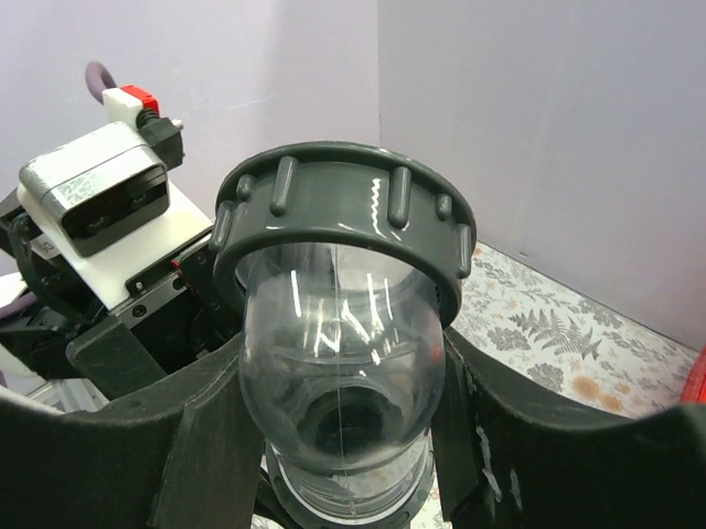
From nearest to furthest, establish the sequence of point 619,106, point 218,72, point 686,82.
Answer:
point 686,82
point 619,106
point 218,72

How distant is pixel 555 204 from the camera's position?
794mm

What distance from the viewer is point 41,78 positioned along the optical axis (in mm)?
542

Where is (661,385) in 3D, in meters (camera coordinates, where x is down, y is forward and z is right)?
(0.185, 0.684, 0.491)

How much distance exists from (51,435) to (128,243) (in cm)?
15.4

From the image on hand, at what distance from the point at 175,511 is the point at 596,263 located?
0.870m

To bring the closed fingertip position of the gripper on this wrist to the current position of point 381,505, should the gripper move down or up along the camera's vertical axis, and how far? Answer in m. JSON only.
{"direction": "down", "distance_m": 0.064}

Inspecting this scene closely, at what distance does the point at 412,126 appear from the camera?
37.37 inches

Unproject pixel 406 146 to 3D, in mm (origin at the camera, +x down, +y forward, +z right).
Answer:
(-284, 995, 122)

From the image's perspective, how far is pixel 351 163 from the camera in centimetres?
8.9

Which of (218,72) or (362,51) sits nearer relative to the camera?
(218,72)

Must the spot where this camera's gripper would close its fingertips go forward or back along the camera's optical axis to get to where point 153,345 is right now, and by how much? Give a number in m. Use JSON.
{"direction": "forward", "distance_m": 0.040}

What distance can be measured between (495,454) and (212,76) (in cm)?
74.8

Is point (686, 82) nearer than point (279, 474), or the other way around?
point (279, 474)

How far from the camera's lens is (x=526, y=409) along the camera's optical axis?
7.1 centimetres

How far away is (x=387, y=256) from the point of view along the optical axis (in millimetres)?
89

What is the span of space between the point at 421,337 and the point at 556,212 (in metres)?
0.806

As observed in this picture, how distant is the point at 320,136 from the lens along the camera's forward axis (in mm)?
910

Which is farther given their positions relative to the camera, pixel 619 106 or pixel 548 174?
pixel 548 174

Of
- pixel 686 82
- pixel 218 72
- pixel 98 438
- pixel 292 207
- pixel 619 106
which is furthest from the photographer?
pixel 218 72

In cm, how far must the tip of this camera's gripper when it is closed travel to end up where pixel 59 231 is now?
11.3

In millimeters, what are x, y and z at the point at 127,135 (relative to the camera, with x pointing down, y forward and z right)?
(-48, 152, -80)

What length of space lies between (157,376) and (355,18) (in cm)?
84.2

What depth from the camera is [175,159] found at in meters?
0.172

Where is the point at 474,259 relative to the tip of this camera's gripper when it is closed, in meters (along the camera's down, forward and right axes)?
(-0.040, 0.759, 0.256)

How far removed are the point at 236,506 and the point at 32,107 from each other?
65.0cm

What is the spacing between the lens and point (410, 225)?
0.088 meters
